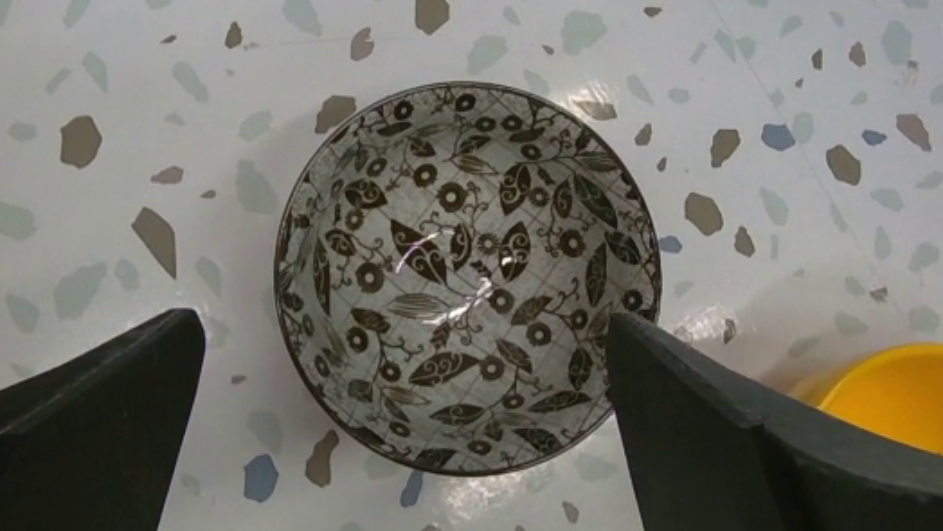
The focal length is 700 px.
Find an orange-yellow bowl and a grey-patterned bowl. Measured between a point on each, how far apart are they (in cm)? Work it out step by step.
Orange-yellow bowl: at (924, 395), depth ≈ 24.8 cm
Grey-patterned bowl: at (468, 233), depth ≈ 25.8 cm
Difference in the image plane ≈ 17.3 cm
Depth difference = 25.8 - 24.8 = 1.0 cm
Straight-line distance = √(difference in the image plane² + depth difference²) = √(17.3² + 1.0²) = 17.3 cm
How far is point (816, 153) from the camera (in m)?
0.299
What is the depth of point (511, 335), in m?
0.251
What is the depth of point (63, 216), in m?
0.245
